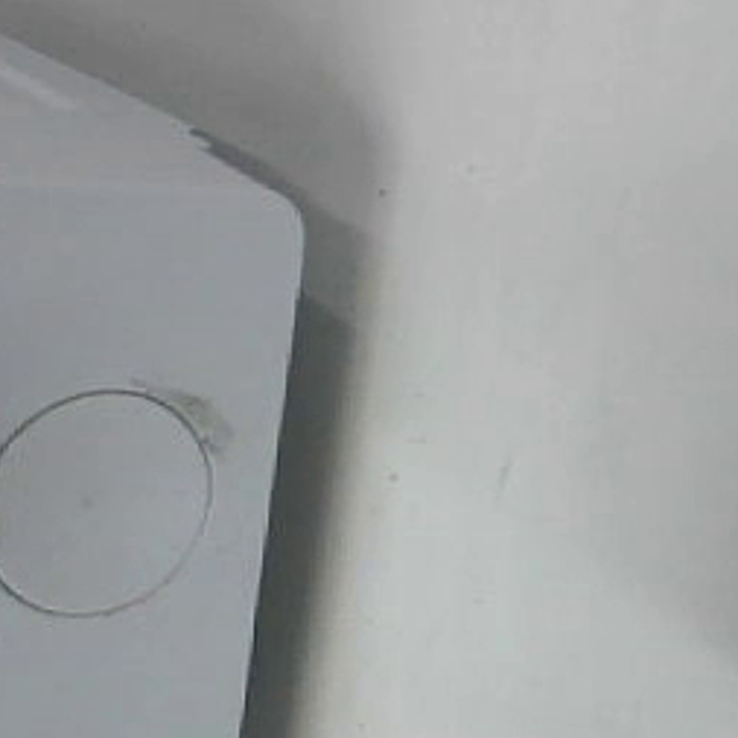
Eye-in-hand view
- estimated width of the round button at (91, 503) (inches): 1.3
